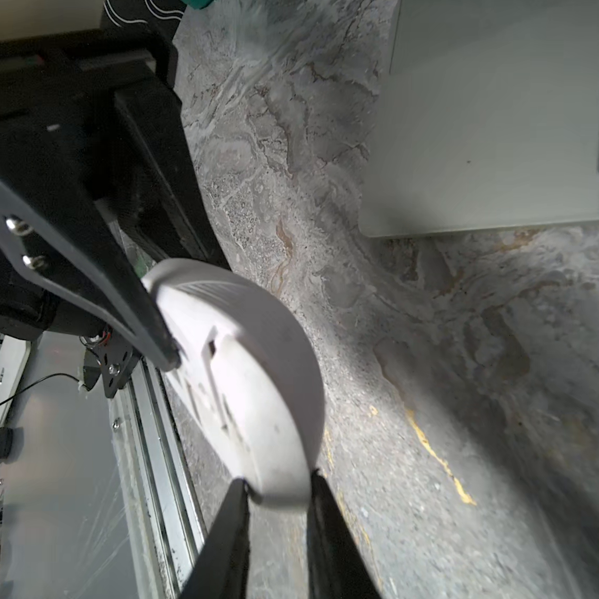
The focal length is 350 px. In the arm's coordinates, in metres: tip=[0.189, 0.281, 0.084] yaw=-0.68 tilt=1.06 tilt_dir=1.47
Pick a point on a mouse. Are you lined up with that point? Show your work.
Mouse: pixel (243, 381)
Spot straight below the gripper: (281, 500)
Gap right in the image ≈ 0.004 m
Gap up in the image ≈ 0.027 m
Image right, in the arm's axes = (cos(yaw), sin(yaw)) = (cos(-0.68), sin(-0.68)) = (0.778, -0.629)
Image up, in the arm's axes = (-sin(yaw), cos(yaw)) = (0.629, 0.778)
Move = gap right * image right + gap up * image up = 0.004 * (0.778, -0.629) + 0.027 * (0.629, 0.778) = (0.020, 0.018) m
Target = tip + move = (0.189, 0.281) + (0.020, 0.018) = (0.209, 0.299) m
Distance to move = sqrt(0.020^2 + 0.018^2) = 0.027 m
Lined up (within 0.02 m)? 0.027 >= 0.02, so no
